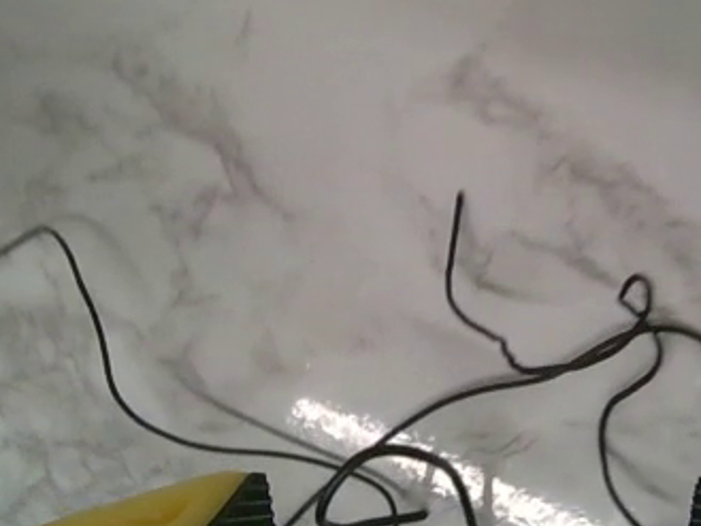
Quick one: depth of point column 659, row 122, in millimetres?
Around 197 mm.
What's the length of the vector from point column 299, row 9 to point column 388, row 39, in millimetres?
~31 mm
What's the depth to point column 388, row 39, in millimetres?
It's roughly 231 mm from the lens.
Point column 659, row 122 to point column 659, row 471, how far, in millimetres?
Around 87 mm.
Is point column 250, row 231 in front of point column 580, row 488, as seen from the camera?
No.
